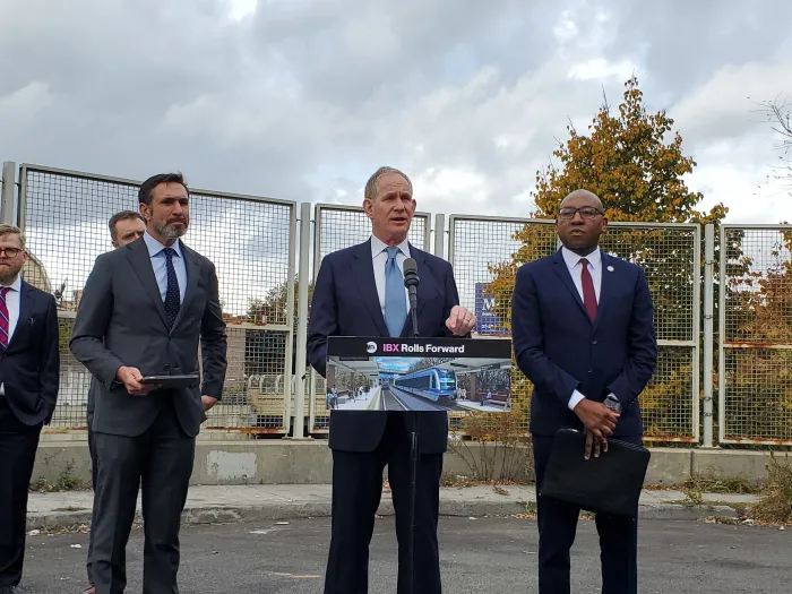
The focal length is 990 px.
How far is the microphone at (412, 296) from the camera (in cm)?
428.5
